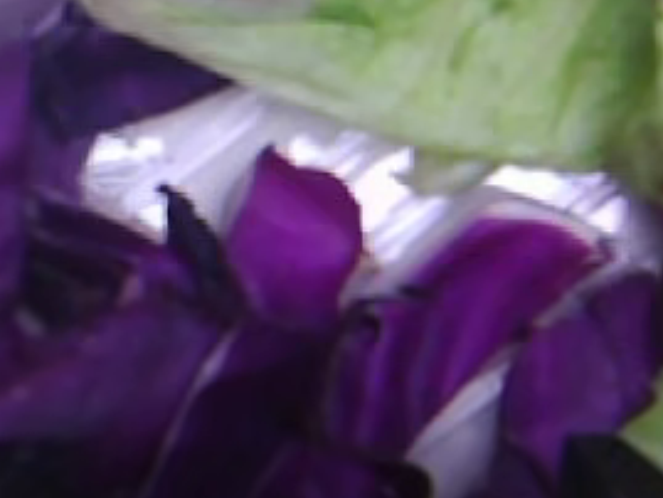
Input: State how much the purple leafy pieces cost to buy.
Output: I can't tell their cost from the photo.
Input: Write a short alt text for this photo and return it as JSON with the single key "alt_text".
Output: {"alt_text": "Blurry close-up of purple and pale green leafy pieces in front of a shiny, whitish surface"}
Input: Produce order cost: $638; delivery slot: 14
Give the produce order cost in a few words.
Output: $638
Input: Distance of the cabbage at (223, 452) from the lens? Give it in mm.
Output: approximately 126mm
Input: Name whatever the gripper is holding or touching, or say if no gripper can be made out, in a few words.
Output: No gripper clearly visible
Input: Find out if the spot at (533, 255) is farther than 200mm from the camera
Output: nope
